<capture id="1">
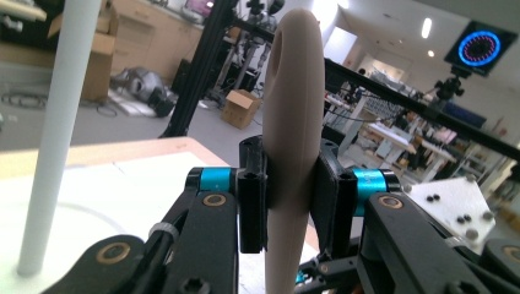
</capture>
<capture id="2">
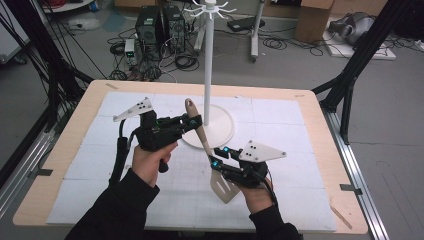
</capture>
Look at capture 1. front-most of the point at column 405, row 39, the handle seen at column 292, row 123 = handle seen at column 292, row 123
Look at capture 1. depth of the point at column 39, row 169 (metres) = 0.21
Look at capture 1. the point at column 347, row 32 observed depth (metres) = 4.63
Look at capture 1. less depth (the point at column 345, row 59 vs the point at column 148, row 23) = point at column 148, row 23
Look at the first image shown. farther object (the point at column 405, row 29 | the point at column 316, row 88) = point at column 405, row 29
